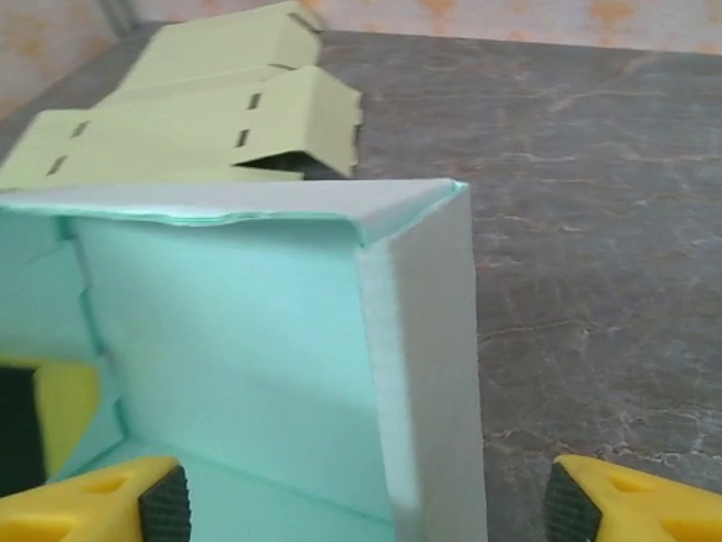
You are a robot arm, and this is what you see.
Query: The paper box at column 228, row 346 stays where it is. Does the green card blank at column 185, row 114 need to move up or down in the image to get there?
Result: down
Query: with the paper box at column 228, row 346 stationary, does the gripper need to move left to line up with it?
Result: Yes
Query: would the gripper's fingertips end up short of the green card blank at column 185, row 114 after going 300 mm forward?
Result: Yes
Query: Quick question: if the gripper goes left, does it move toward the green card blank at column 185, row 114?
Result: Yes
